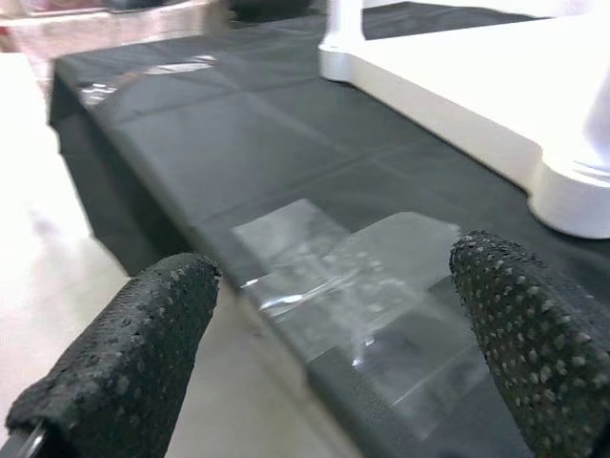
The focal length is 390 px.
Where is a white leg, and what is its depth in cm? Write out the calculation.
Pixel: (344, 35)
Edges: (325, 35), (362, 43)
Span in the image = √((362 - 325)² + (43 - 35)²) = 38 px
Physical span ≈ 3.9 cm
Depth = focal length × physical span / span in the image = 390 × 3.9 / 38 = 40.0 cm
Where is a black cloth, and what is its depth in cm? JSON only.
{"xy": [185, 156], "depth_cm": 28.0}
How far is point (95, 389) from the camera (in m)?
0.055
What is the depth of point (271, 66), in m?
0.471
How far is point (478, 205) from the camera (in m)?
0.223
